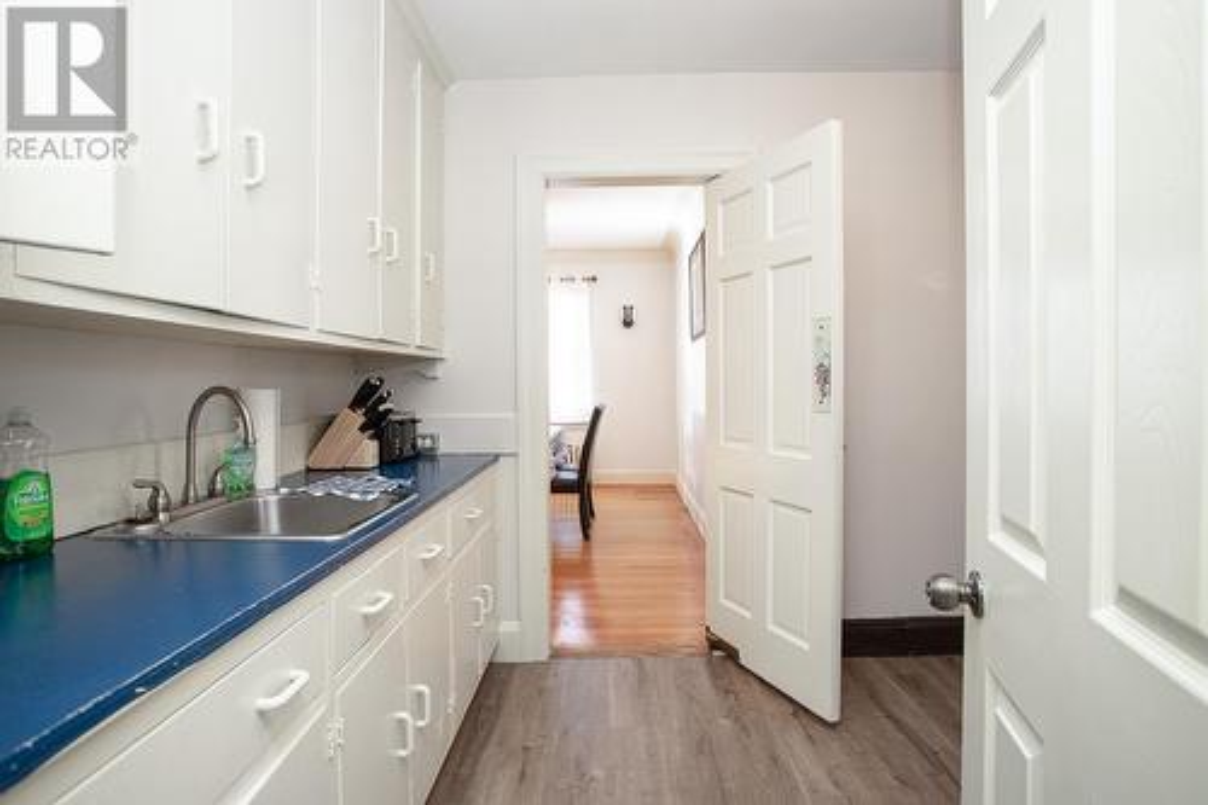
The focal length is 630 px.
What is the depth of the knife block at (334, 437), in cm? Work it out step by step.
Endpoints: (360, 413), (322, 469)
Physical size ≈ 23.2 cm
Size in pixels = sqrt((360 - 322)^2 + (469 - 413)^2) = 68 px
Depth = focal length * physical size / size in pixels = 630 * 23.2 / 68 = 214.9 cm
